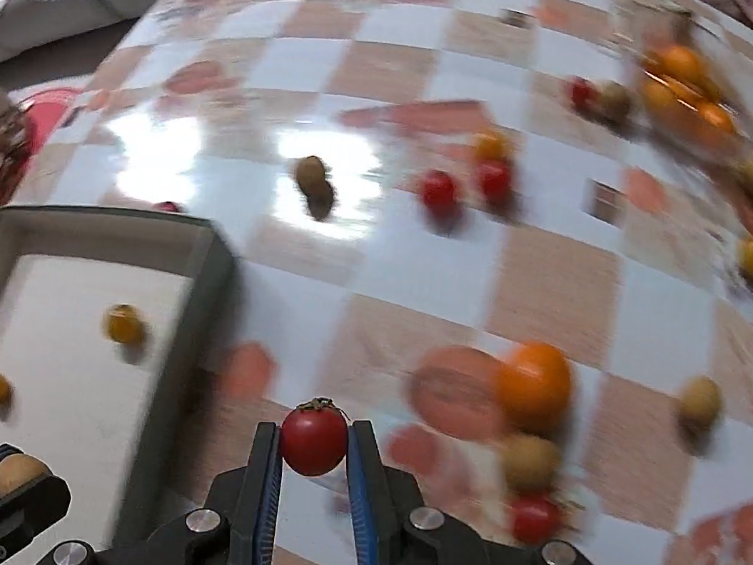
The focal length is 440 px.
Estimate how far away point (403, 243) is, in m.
0.22
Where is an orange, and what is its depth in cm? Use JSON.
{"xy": [534, 381], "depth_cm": 15.3}
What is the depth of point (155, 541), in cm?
7.1
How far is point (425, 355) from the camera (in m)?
0.20
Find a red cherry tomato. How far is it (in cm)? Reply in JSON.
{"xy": [312, 443], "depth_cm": 11.5}
